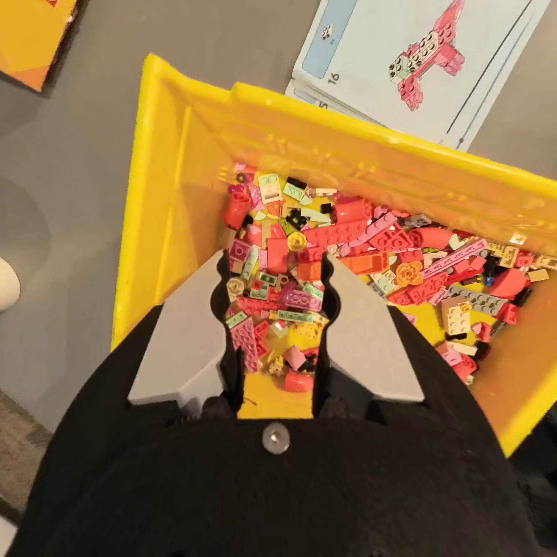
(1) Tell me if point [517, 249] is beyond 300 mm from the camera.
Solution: no
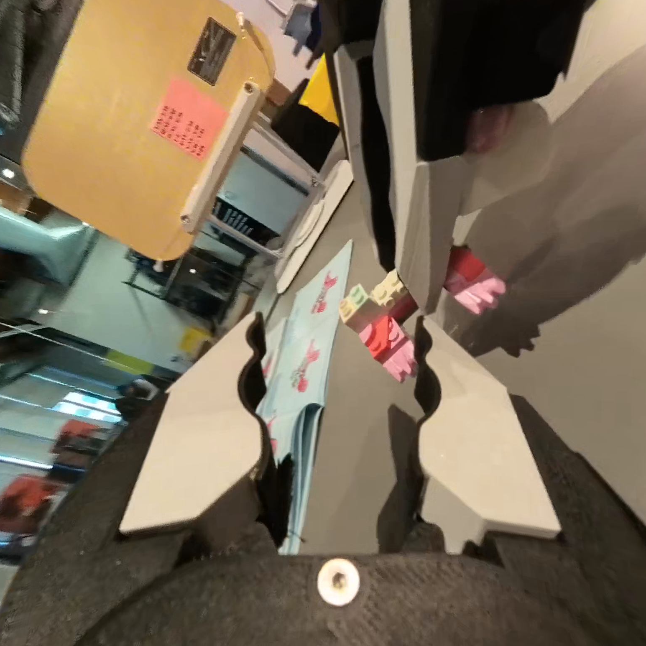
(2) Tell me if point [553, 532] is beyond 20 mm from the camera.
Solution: yes
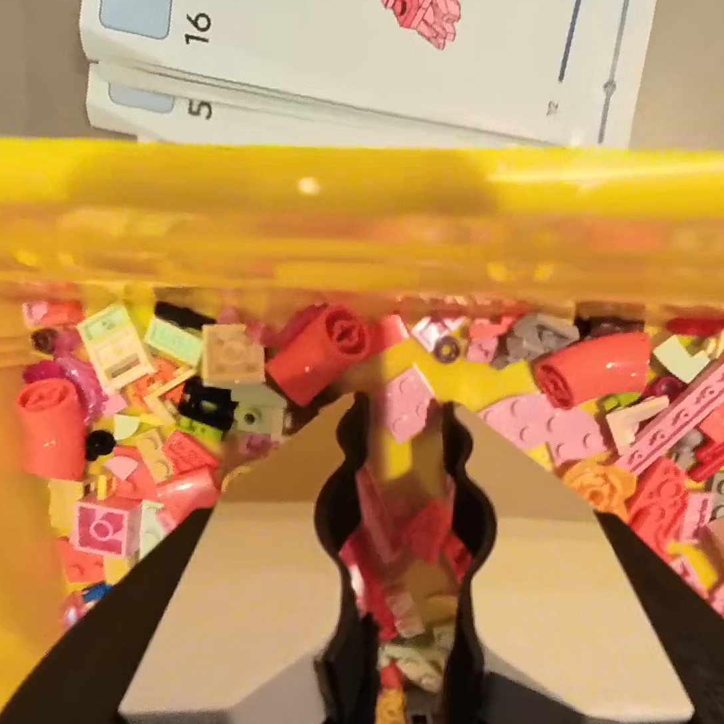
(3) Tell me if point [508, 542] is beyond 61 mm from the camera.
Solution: yes
